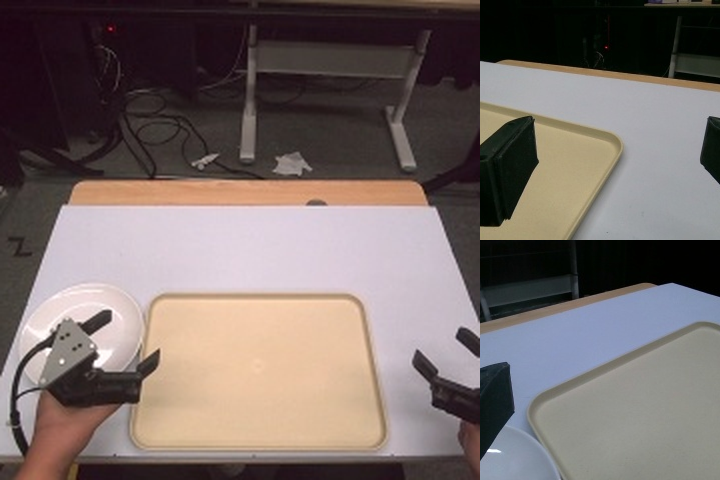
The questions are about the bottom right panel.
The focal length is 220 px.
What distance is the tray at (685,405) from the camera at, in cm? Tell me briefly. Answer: In this image, the depth of the tray at (685,405) is roughly 26.3 centimetres.
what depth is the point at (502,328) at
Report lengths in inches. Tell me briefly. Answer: The point at (502,328) sits 18.4 inches from the camera.
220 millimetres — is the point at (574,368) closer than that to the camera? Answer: No.
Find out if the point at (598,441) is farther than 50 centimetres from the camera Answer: No.
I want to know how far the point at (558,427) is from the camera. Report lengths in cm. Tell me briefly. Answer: The point at (558,427) has a depth from the camera of 23.6 centimetres.
